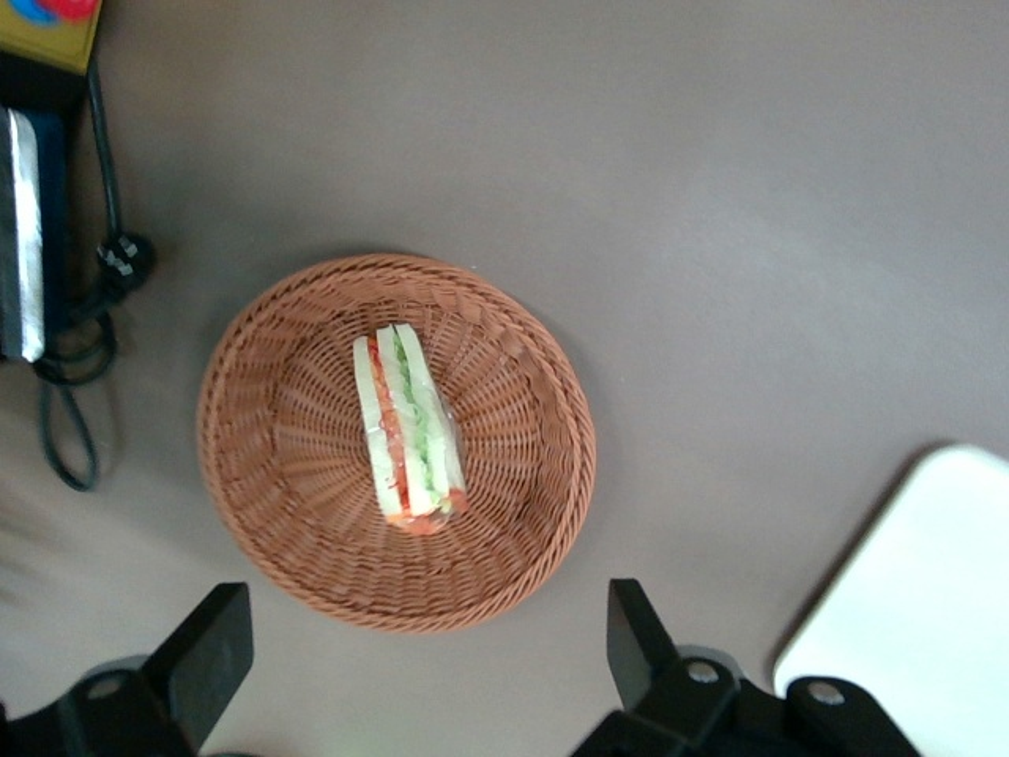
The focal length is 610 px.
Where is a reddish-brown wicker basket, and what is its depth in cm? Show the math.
Position in the image: (281, 432)
Edges: (257, 302), (539, 584)
Span in the image = √((539 − 257)² + (584 − 302)²) = 399 px
Real span ≈ 28.9 cm
Depth = focal length × real span ÷ span in the image = 610 × 28.9 ÷ 399 = 44.2 cm
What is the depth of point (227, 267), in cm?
46.7
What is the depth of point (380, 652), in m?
0.55
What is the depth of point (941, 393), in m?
0.46
